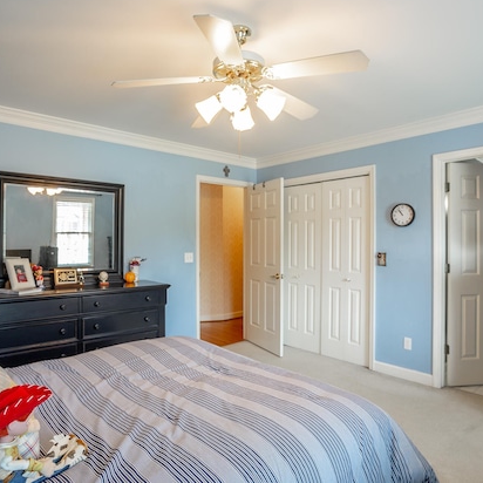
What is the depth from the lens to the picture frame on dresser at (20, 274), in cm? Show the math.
Edge pixels: (15, 257), (23, 290)
Actual size parallel to the image plane: about 27.7 cm
Size in pixels = sqrt((23 - 15)^2 + (290 - 257)^2) = 34 px
Focal length: about 370 px
Distance = focal length * actual size / size in pixels = 370 * 27.7 / 34 = 301.4 cm
